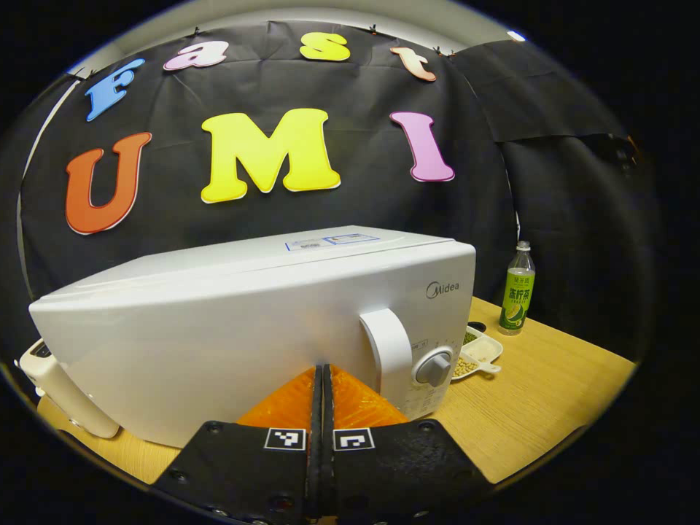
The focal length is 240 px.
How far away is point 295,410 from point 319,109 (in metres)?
0.69

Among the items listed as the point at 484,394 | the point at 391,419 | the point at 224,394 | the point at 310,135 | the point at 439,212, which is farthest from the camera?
the point at 439,212

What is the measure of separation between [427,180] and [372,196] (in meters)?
0.19

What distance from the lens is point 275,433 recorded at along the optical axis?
2.30 inches

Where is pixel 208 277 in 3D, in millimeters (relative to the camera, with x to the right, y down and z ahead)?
(-81, 10, 116)

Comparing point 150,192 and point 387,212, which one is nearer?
point 150,192

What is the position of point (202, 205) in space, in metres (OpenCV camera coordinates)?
(-0.320, -0.146, 0.423)

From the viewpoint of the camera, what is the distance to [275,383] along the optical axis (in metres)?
0.12

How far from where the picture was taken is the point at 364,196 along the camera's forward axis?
0.56m

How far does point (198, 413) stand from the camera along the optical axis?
107mm

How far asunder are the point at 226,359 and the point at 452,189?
0.73 metres

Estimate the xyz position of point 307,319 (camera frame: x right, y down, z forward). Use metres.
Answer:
(-0.023, 0.035, 0.122)

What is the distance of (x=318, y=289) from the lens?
0.12 m

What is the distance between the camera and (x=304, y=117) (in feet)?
1.59

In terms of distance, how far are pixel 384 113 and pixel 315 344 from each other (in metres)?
0.72

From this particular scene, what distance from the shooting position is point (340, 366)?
0.14 meters

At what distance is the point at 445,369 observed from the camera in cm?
15.1

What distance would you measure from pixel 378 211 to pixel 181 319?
541 mm

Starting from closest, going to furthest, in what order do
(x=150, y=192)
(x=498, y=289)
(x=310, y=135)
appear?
1. (x=150, y=192)
2. (x=310, y=135)
3. (x=498, y=289)

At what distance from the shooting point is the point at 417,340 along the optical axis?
0.15 metres

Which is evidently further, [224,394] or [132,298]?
[224,394]

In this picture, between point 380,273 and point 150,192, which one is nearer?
point 380,273

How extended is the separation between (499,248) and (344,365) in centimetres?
80.2
